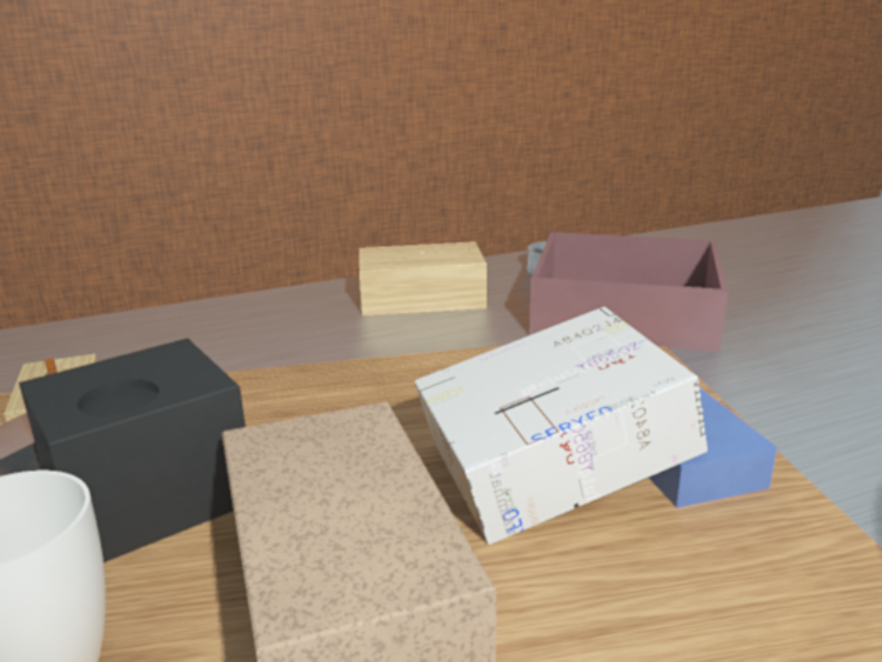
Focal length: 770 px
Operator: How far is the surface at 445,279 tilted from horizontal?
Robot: 90 deg.
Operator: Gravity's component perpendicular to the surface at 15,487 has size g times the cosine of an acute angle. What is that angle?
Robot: 90 deg.
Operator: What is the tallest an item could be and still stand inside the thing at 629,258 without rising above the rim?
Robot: 3.7 cm.
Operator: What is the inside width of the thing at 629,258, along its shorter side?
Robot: 10.1 cm.
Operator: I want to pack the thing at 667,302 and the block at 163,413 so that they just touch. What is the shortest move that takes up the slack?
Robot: 22.2 cm.
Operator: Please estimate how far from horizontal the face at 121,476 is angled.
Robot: 90 deg.
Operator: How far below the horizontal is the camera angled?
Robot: 24 deg.
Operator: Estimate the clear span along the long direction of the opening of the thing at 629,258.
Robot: 11.4 cm.
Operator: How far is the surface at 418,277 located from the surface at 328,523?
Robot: 30.9 cm.
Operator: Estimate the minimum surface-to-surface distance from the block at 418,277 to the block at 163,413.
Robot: 18.3 cm.
